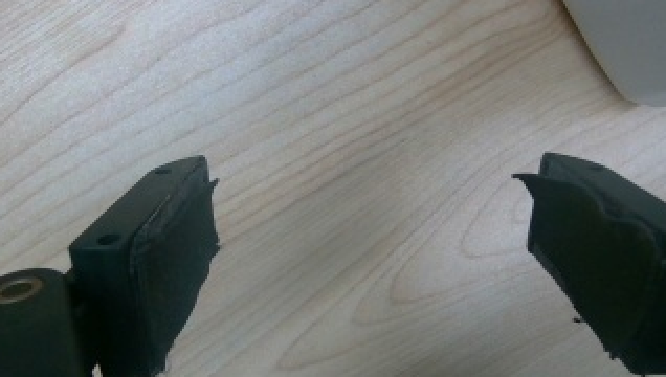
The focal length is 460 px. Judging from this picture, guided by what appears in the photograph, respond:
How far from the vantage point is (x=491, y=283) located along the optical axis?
161mm

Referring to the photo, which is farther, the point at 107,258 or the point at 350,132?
the point at 350,132

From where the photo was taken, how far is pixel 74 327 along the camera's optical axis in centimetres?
6.4

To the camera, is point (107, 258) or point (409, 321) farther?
point (409, 321)

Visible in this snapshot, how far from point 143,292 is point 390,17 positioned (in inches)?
4.98

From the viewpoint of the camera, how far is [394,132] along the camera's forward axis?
16.1 centimetres

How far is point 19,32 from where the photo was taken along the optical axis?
0.160 metres

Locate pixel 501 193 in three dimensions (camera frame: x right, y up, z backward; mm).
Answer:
(60, -2, -161)

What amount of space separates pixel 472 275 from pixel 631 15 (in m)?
0.096

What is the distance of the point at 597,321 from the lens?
85 millimetres

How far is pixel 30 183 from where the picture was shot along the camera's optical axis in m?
0.160

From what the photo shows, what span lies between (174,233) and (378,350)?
100 mm

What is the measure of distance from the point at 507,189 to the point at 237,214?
0.096 m

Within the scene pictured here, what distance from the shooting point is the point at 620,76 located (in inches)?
6.00

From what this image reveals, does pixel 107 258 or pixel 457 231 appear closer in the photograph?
pixel 107 258

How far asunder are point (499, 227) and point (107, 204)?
0.139 metres

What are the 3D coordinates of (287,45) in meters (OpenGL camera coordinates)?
(-0.016, 0.050, -0.160)

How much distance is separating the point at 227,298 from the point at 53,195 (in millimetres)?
71

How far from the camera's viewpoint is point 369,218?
0.161 meters

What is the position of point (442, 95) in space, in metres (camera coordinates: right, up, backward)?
(0.039, 0.033, -0.161)

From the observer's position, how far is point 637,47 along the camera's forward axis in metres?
0.139
